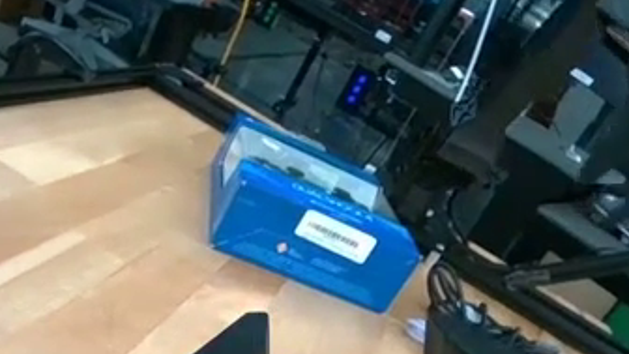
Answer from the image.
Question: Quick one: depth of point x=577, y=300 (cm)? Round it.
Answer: Point x=577, y=300 sits about 96 centimeters away.

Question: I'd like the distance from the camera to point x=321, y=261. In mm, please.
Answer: Close to 513 millimeters.

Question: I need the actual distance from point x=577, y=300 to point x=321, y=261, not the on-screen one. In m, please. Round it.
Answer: Roughly 0.62 meters.

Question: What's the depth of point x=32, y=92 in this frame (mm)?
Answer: I'd say 564 millimeters.

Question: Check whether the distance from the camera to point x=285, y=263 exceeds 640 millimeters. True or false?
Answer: False

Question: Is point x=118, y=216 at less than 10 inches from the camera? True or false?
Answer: False

